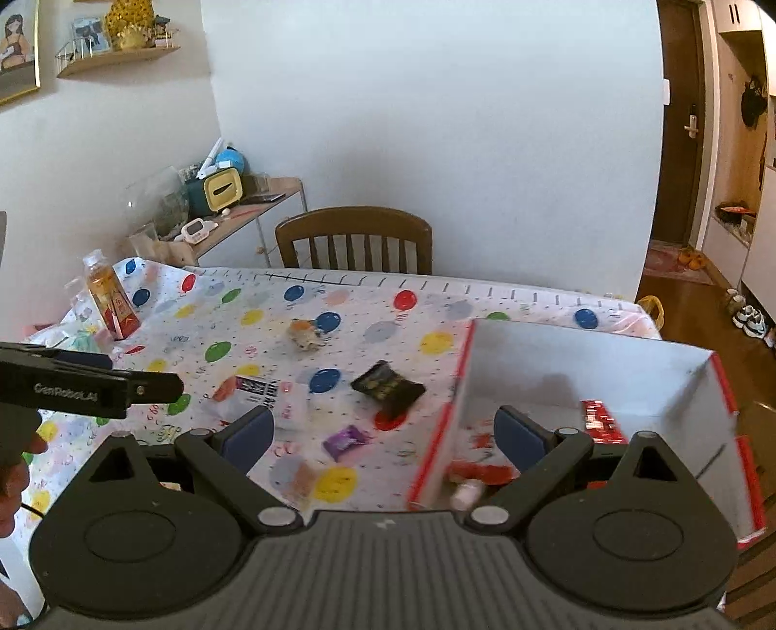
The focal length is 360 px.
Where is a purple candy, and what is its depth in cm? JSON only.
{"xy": [346, 441], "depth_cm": 37.7}
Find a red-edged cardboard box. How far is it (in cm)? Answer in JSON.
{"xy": [573, 358], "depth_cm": 33.8}
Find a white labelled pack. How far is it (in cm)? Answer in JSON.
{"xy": [261, 392], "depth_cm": 39.8}
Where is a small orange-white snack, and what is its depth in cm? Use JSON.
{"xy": [306, 336], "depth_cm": 50.1}
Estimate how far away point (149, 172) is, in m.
0.948
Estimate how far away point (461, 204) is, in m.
1.169
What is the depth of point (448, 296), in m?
0.589
